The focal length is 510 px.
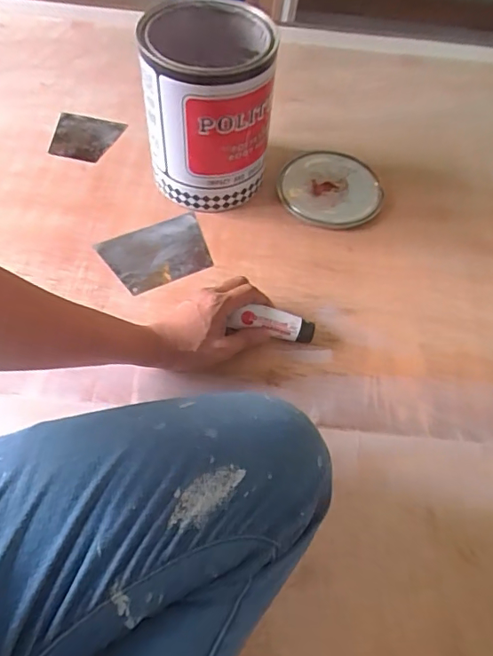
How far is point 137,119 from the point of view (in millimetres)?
776

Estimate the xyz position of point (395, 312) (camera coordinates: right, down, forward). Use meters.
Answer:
(0.186, -0.019, 0.631)

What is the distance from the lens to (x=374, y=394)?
0.567m

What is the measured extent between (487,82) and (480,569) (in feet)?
2.596

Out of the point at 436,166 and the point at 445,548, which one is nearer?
the point at 445,548

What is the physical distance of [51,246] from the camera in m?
0.653

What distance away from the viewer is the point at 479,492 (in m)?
0.513

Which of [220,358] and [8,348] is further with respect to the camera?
[220,358]

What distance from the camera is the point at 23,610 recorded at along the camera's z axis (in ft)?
1.009

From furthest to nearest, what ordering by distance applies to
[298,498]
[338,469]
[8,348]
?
[338,469] > [8,348] > [298,498]

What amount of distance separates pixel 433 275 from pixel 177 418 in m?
0.434

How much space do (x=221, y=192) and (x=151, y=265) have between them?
5.41 inches

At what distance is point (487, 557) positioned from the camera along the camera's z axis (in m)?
0.483

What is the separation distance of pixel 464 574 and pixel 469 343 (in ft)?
0.859

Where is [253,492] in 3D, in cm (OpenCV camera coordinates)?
(0.5, 11.2, 34.6)

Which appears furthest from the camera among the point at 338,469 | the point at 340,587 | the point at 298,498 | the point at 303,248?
the point at 303,248

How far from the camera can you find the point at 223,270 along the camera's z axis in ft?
2.146

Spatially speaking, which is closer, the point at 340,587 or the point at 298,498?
the point at 298,498

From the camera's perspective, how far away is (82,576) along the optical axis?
0.314 m

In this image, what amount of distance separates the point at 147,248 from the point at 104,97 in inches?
12.13

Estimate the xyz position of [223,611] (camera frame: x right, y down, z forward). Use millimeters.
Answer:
(-15, 185, 331)

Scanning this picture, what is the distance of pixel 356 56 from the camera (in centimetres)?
93.4

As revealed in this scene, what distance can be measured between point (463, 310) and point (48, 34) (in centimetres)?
85.6
